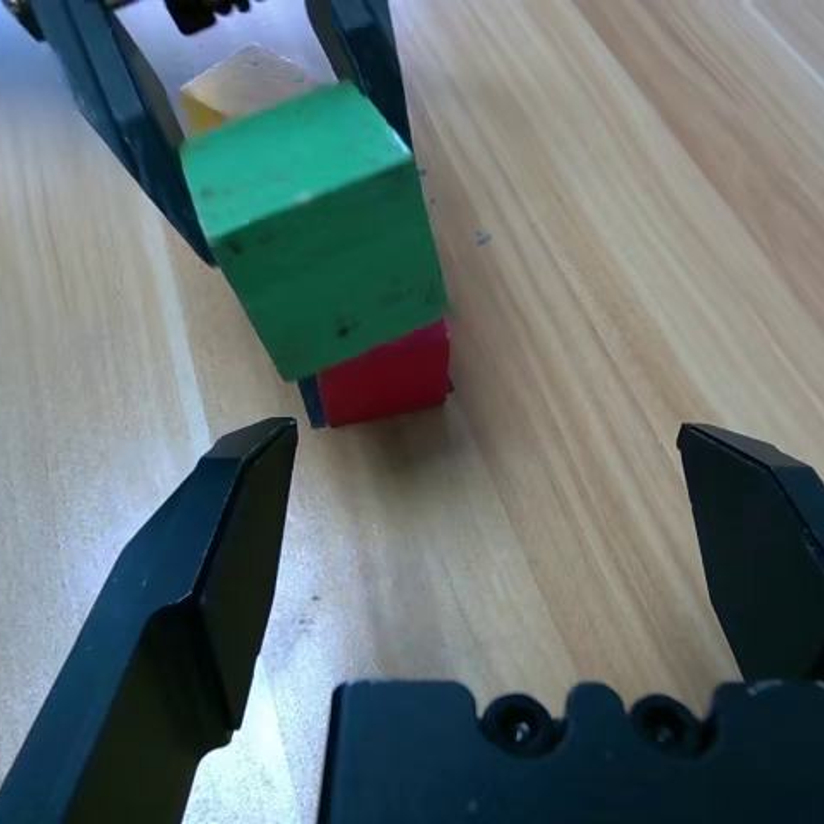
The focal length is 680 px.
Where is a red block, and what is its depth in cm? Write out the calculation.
Pixel: (385, 373)
Endpoints: (323, 412), (449, 357)
Apparent size = √((449 - 323)² + (412 - 357)²) = 137 px
Real size ≈ 4.3 cm
Distance = focal length · real size / apparent size = 680 · 4.3 / 137 = 21.3 cm
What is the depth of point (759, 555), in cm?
9.8
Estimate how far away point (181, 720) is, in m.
0.082
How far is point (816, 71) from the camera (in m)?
0.316
